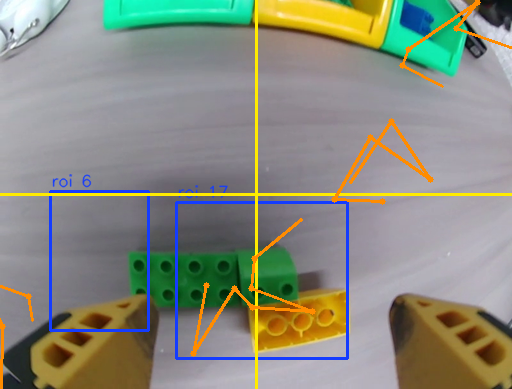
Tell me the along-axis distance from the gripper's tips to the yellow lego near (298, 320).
1.4 inches
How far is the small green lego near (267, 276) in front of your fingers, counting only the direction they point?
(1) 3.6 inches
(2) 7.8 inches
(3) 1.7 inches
3
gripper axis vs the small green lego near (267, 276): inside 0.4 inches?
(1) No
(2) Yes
1
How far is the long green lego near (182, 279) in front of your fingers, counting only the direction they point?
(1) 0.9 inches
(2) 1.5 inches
2
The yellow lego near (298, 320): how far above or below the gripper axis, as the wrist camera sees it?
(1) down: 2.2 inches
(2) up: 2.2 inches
1
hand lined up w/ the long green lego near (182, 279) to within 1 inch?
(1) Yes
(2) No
2
